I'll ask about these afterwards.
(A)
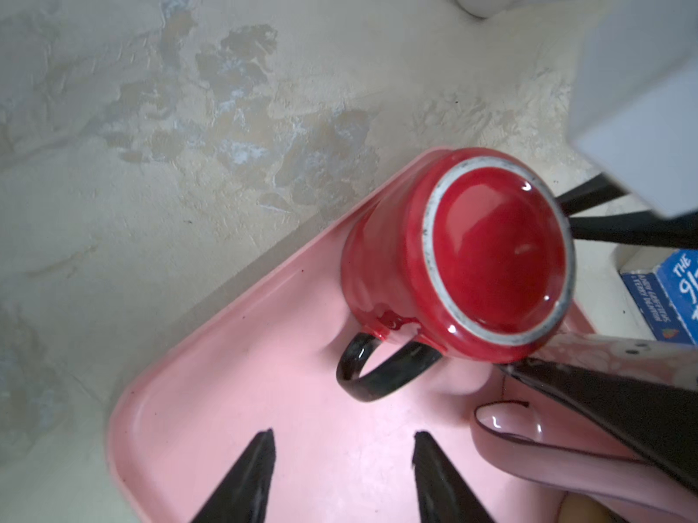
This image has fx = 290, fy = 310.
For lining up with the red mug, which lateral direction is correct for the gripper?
Right.
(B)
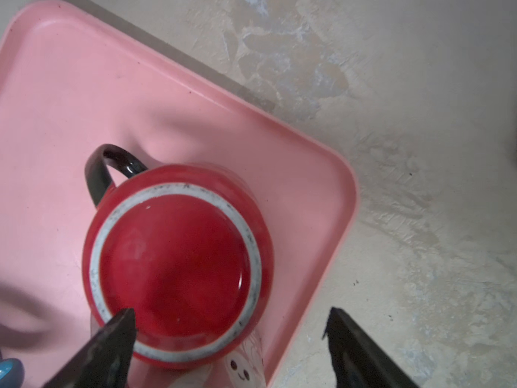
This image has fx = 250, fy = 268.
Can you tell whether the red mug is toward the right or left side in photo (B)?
Left.
